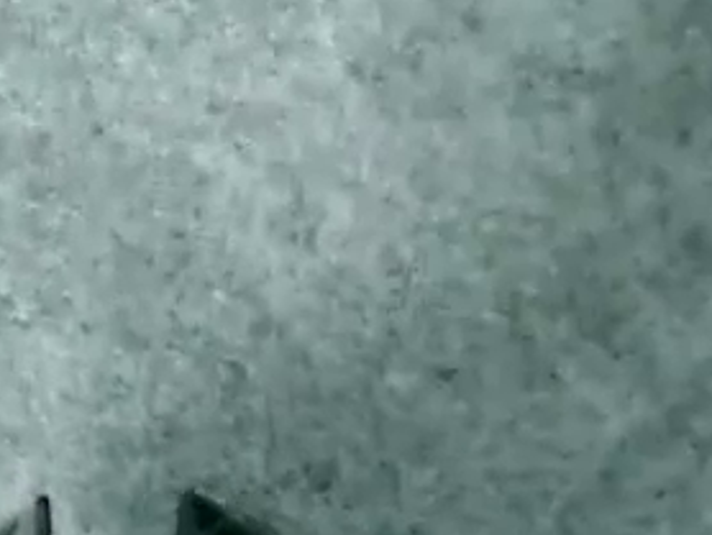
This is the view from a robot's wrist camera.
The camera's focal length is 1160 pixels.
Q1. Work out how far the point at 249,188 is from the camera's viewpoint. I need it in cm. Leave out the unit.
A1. 13.0

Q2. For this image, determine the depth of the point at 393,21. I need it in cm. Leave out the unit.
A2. 13.2

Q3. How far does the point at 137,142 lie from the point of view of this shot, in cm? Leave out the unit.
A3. 12.7

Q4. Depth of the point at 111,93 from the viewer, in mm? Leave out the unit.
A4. 126

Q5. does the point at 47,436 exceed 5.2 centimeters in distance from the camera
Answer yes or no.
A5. yes

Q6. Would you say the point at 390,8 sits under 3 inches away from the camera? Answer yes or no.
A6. no

